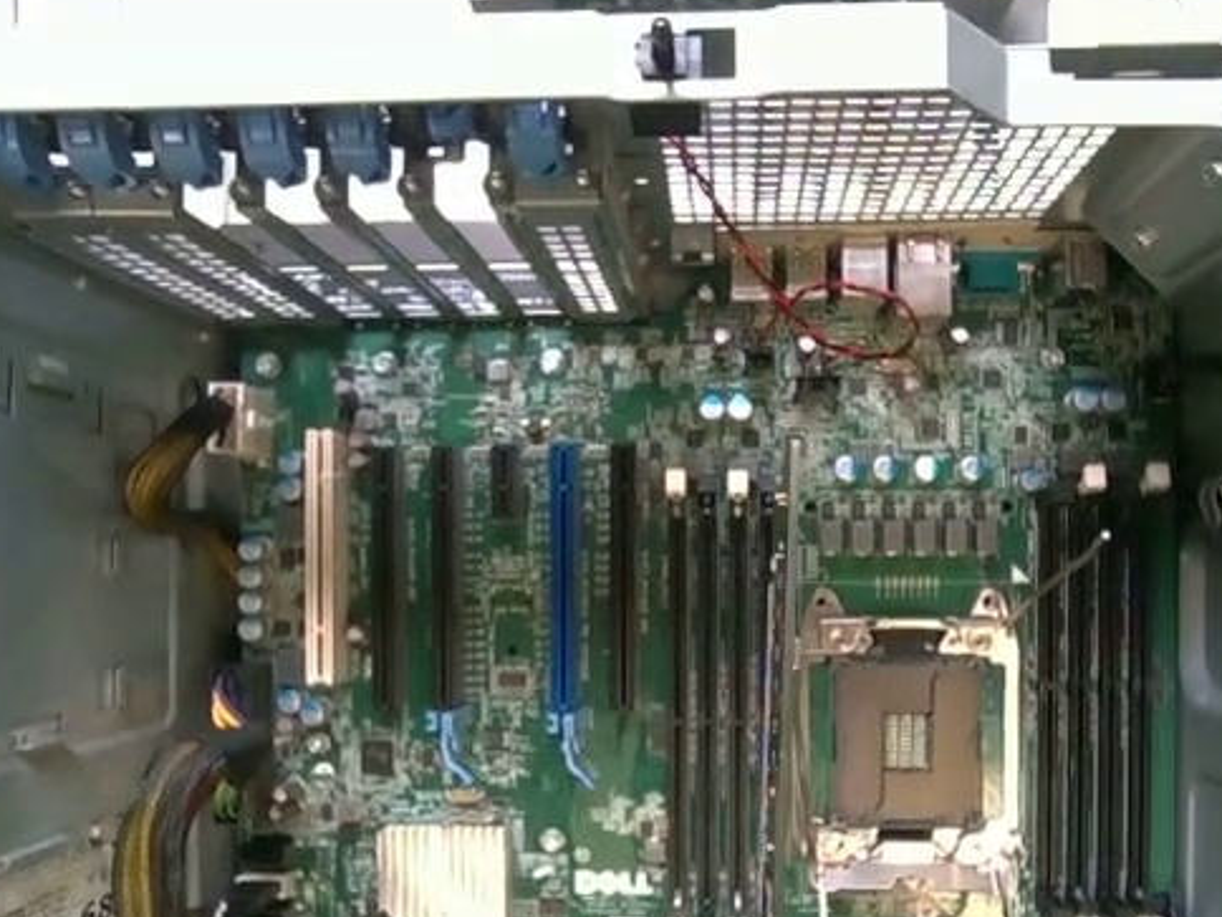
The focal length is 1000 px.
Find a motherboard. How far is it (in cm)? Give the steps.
Location: (657, 632)
Edge pixels: (274, 716), (1169, 653)
Apparent size = √((1169 - 274)² + (716 - 653)²) = 897 px
Real size ≈ 30.7 cm
Depth = focal length · real size / apparent size = 1000 · 30.7 / 897 = 34.2 cm
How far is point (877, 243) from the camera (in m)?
0.310
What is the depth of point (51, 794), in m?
0.263
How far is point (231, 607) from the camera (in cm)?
35.1
